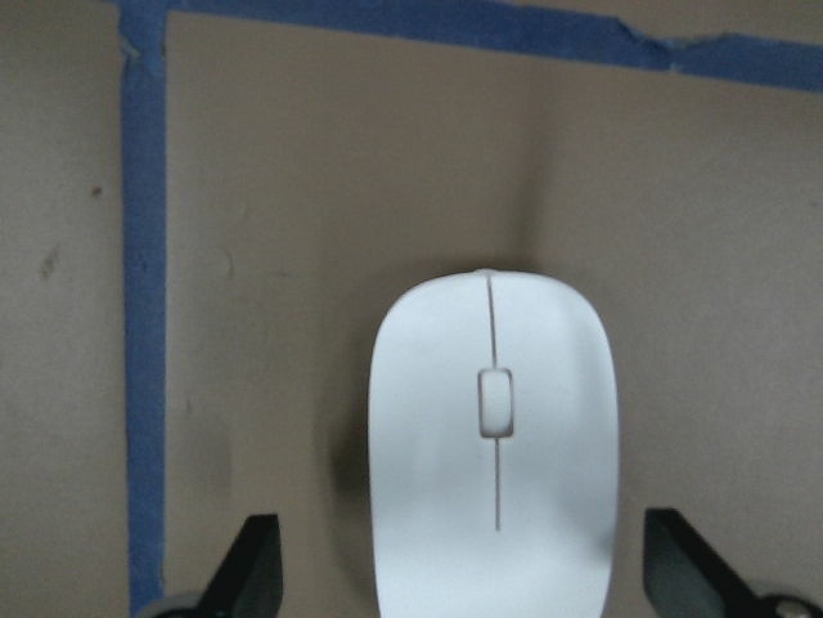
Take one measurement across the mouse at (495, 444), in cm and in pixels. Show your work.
Actual size ≈ 5.8 cm
Opposite edges: (368, 444), (617, 444)
Size in pixels = 617 − 368 = 249 px
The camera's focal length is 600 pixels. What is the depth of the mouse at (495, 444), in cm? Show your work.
Depth = focal length × actual size ÷ size in pixels = 600 × 5.8 ÷ 249 = 14.0 cm
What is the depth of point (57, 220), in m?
0.14
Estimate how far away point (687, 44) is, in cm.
13.4
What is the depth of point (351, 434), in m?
0.16
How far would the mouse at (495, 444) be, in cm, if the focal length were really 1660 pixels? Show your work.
Depth = focal length × actual size ÷ size in pixels = 1660 × 5.8 ÷ 249 = 38.7 cm
